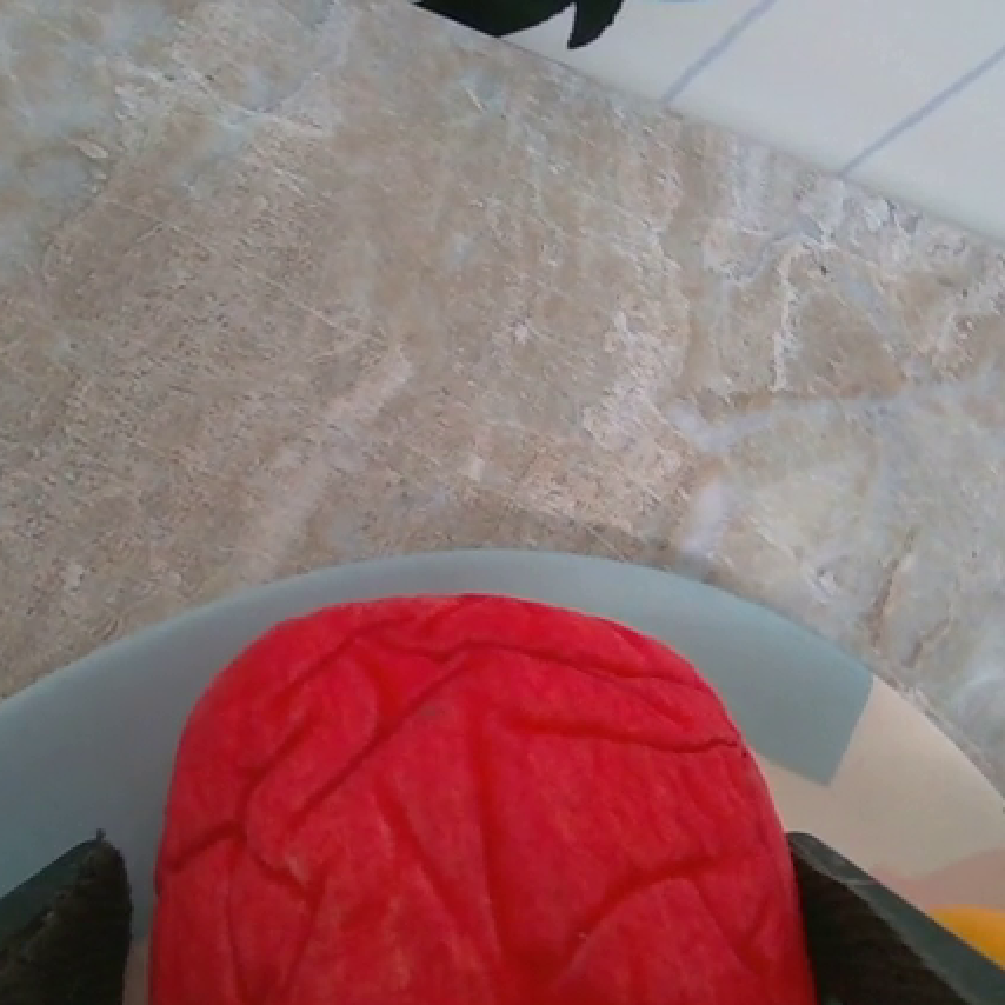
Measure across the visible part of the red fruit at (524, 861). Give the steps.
True size ≈ 5.6 cm
Edge pixels: (158, 861), (791, 861)
Size in pixels = 791 - 158 = 633 px
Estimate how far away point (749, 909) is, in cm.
7.5
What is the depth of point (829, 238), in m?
0.20
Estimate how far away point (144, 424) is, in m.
0.12
